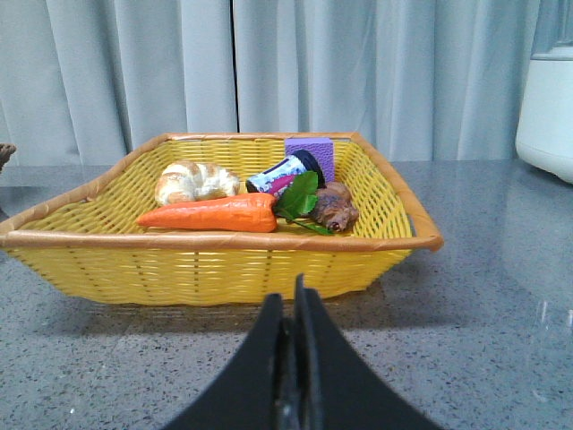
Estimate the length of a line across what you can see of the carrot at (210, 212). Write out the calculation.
Actual span ≈ 12.6 cm
Edge pixels: (149, 212), (272, 212)
Span in pixels = 272 - 149 = 123 px
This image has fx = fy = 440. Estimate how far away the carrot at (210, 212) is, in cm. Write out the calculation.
Distance from the camera = focal length * actual span / span in pixels = 440 * 12.6 / 123 = 45.1 cm
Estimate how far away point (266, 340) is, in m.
0.087
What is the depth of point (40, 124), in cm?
76.5
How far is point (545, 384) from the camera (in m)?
0.249
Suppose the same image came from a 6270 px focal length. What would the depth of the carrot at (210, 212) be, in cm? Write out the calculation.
Distance from the camera = focal length * actual span / span in pixels = 6270 * 12.6 / 123 = 642.3 cm
